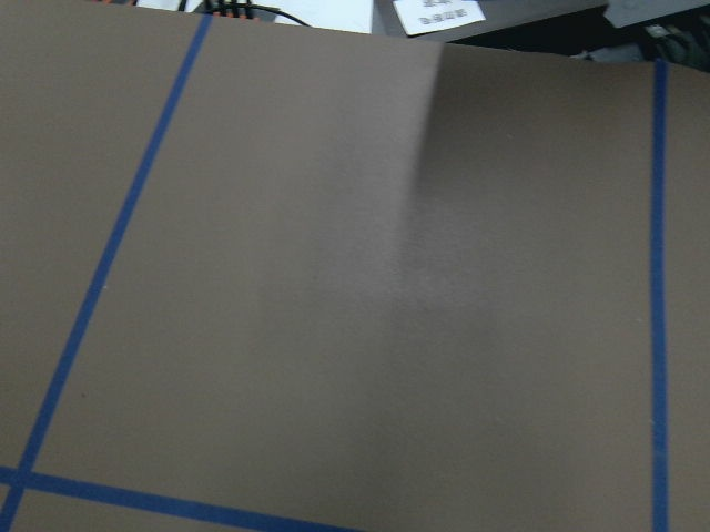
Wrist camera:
Estimate the true distance between the surface at column 379, row 470 and the surface at column 404, row 337.
A: 16 cm
B: 3 cm
C: 9 cm
D: 5 cm
Answer: C
Say the depth of the surface at column 641, row 265.
A: 38 cm
B: 20 cm
Answer: A
how far away is the surface at column 417, row 446 from the camera in this shot
A: 89 cm
B: 55 cm
C: 34 cm
D: 145 cm
Answer: C
checking depth order, the surface at column 379, row 470 or the surface at column 409, row 180 nearer the camera?
A: the surface at column 379, row 470
B: the surface at column 409, row 180
Answer: A
depth of the surface at column 582, row 289
A: 37 cm
B: 64 cm
Answer: A
